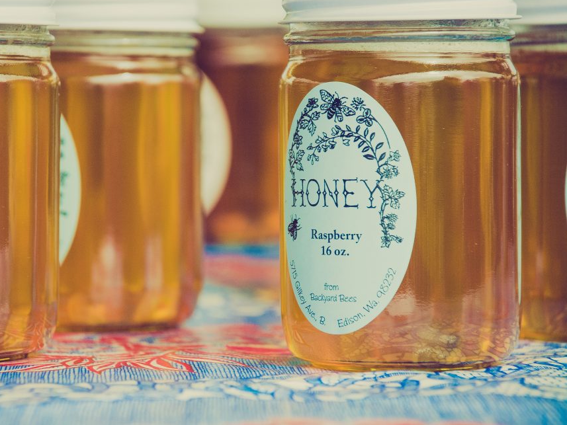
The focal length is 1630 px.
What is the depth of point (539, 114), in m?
0.569
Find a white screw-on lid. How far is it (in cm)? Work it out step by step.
Location: (126, 7)
Endpoints: (55, 4), (196, 10)
Span in pixels = √((196 − 55)² + (10 − 4)²) = 141 px
Actual span ≈ 5.2 cm
Distance from the camera = focal length × actual span / span in pixels = 1630 × 5.2 / 141 = 60.1 cm
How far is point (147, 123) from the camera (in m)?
0.603
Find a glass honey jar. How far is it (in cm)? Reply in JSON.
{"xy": [127, 154], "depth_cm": 60.0}
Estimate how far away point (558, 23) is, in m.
0.563
